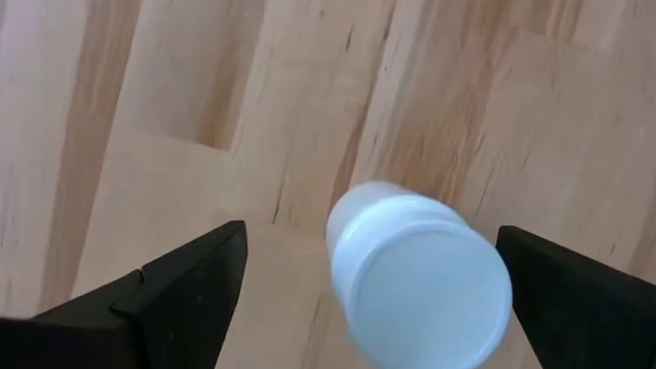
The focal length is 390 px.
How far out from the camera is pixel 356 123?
0.146 metres

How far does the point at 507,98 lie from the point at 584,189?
4.9 centimetres

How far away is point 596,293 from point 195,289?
76 millimetres

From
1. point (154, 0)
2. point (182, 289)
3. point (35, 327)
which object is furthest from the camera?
point (154, 0)

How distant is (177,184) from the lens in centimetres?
14.6

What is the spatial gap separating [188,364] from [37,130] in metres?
0.115

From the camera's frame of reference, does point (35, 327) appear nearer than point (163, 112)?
Yes

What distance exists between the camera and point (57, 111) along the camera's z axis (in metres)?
0.142

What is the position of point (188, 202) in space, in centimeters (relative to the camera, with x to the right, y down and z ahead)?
(-5.2, 0.7, 14.6)

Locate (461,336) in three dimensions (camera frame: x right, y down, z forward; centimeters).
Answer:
(2.8, 3.2, 8.0)

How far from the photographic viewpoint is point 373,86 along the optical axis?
0.475ft

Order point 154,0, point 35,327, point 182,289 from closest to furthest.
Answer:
point 35,327 → point 182,289 → point 154,0

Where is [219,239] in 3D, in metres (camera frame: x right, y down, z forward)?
(-0.026, 0.013, 0.093)

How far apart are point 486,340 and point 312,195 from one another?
83mm

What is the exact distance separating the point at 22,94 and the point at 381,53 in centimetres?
13.1

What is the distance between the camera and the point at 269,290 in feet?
0.491

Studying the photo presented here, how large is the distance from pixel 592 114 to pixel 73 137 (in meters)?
0.198

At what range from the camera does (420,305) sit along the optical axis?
0.080 metres

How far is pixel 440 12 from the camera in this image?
0.470 feet

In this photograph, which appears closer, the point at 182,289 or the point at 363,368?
the point at 182,289

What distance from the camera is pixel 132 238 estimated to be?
14.7 cm

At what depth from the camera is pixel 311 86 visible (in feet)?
0.474
